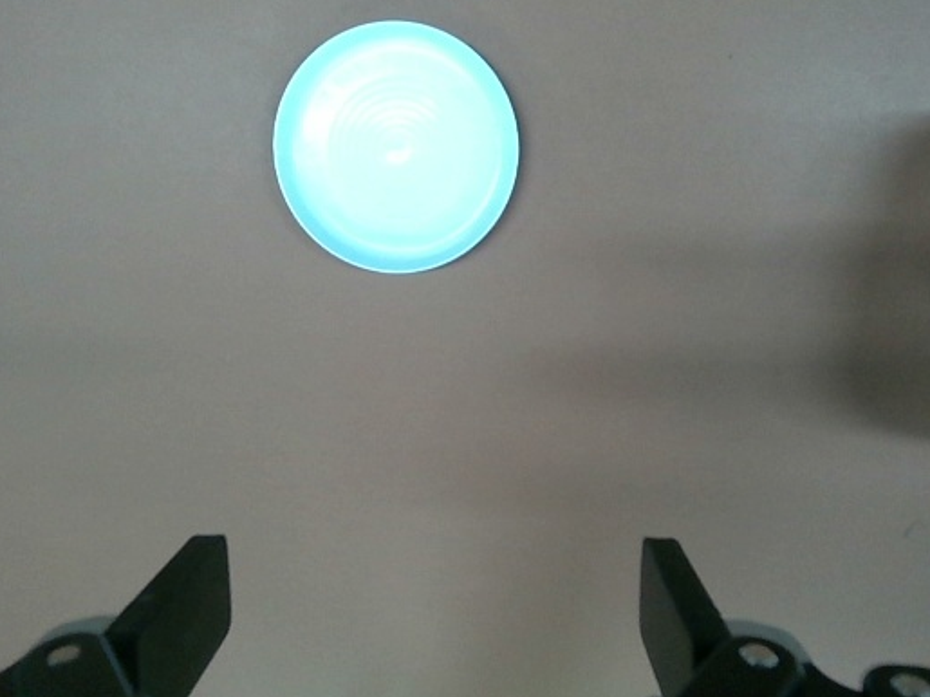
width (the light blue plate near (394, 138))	187 millimetres.
